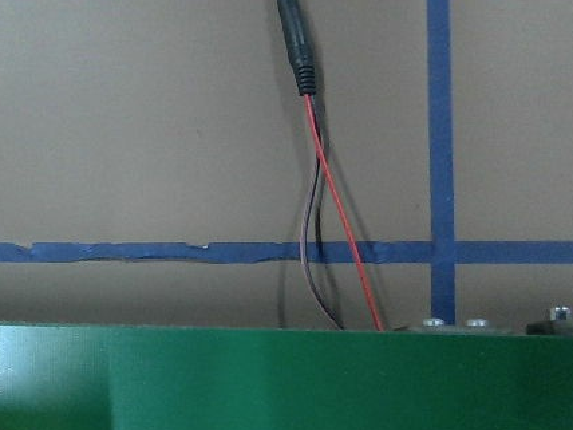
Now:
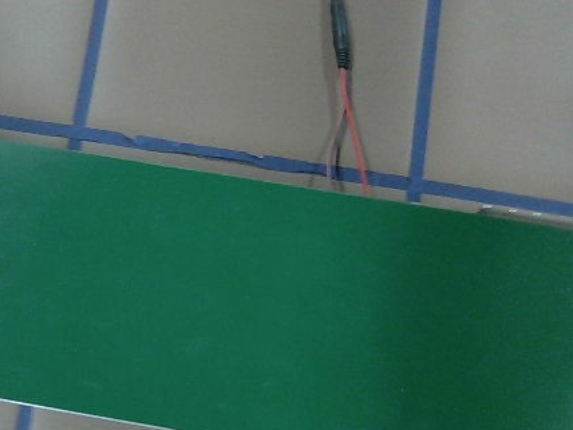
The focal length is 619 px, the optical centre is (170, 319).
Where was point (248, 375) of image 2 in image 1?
out of view
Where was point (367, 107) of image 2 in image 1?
[353, 146]
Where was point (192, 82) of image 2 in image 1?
[97, 154]
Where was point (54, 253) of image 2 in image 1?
out of view
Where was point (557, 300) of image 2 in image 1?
out of view
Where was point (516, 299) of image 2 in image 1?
out of view
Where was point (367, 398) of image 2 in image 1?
out of view
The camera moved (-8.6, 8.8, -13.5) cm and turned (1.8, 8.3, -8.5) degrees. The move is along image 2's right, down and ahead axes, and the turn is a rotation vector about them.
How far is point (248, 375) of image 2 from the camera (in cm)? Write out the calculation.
In image 1: out of view, so can't triangulate
Depth ≈ 35.3 cm
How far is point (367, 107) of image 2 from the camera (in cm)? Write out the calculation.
In image 1: (353, 146)
Lens distortion: small
Corrected for the turn = (353, 146) rotated by (-1.8, -8.3, 8.5) degrees = (279, 193)
Shift in x = 279 - 367 = -88 px
Pixels from centre = 279 - 170 = 109 px
Depth = (focal length · move right - pixels from centre · move ahead) / shift = (619 · (-8.6) - 109 · (-13.5)) / (-88) = (-5323.4 - (-1471.5)) / (-88) = -3851.9 / (-88) = 43.8 cm
